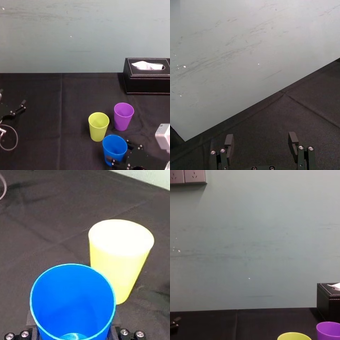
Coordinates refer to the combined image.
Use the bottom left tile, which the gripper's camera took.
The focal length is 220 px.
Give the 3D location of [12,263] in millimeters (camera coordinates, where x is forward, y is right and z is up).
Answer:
(307, -103, -12)

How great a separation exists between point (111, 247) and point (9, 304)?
136 mm

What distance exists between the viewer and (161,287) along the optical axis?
0.293 m

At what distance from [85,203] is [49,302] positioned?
0.328m

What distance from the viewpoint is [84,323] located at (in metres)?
0.201

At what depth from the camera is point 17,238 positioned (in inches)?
13.98

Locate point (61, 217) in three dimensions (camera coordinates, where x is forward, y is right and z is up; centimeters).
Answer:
(41.9, -4.5, 7.3)

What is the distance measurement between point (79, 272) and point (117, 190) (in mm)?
404

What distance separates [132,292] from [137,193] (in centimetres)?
30.7

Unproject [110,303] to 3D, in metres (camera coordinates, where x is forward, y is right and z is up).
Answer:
(0.168, 0.018, -0.036)

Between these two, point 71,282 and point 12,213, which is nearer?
point 71,282

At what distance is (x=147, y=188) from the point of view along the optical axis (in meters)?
0.545

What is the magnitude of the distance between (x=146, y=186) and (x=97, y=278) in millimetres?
454

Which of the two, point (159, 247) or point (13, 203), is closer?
point (159, 247)

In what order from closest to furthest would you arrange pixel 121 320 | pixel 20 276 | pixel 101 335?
pixel 101 335 < pixel 121 320 < pixel 20 276

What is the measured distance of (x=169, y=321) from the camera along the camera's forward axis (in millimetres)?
253

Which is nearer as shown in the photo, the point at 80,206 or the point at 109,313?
the point at 109,313

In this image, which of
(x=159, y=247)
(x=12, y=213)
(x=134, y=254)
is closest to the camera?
(x=134, y=254)

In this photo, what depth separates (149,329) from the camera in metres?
0.243

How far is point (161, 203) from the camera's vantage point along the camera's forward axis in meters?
0.484

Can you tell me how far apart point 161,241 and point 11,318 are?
26.1cm

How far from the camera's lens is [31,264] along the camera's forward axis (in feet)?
1.011

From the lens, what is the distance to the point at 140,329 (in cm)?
24.2
